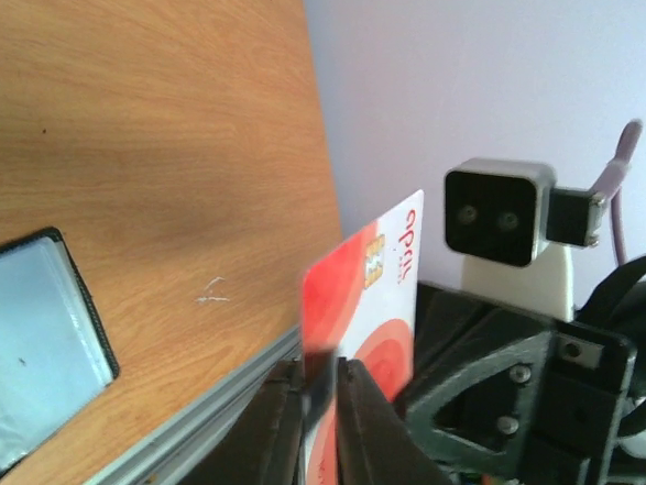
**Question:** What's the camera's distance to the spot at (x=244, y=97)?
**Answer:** 47.6 cm

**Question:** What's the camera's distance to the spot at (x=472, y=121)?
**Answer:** 66.5 cm

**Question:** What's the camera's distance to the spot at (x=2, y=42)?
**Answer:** 23.4 cm

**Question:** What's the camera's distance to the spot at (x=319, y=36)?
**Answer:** 72.5 cm

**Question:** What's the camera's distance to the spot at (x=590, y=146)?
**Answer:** 61.5 cm

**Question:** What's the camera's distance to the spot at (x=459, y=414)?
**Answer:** 18.4 cm

